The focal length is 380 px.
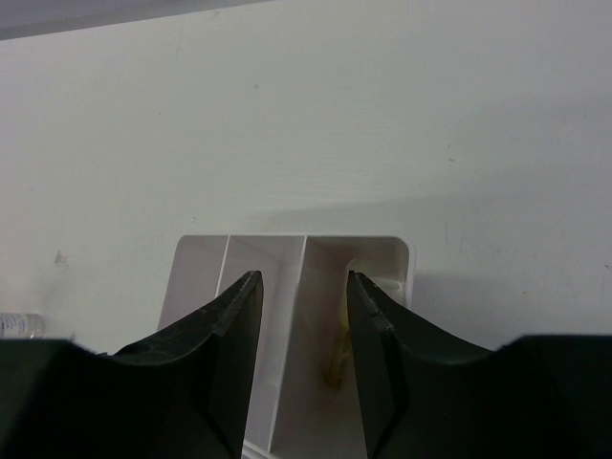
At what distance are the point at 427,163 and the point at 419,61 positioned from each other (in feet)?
0.293

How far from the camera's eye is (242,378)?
102mm

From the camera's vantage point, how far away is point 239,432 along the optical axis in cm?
10.0

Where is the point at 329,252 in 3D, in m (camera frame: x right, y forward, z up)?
(0.013, 0.187, -0.012)

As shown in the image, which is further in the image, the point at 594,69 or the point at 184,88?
the point at 184,88

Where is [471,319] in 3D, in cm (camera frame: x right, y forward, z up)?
(11.3, 25.0, -6.1)

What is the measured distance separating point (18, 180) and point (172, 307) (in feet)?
0.916

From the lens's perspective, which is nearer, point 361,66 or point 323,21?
point 361,66

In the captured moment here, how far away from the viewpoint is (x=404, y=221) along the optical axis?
277mm

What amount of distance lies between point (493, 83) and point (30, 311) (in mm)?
445

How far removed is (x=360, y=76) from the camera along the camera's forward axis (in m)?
0.314

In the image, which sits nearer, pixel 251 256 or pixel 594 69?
pixel 251 256

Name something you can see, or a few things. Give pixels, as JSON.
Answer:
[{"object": "thin yellow stick", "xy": [337, 359]}]

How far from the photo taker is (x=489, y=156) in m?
0.272

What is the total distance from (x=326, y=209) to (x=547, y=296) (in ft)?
0.528

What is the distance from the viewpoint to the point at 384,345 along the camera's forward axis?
77 millimetres

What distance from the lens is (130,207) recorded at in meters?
0.343

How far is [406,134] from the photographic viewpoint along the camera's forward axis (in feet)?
0.958
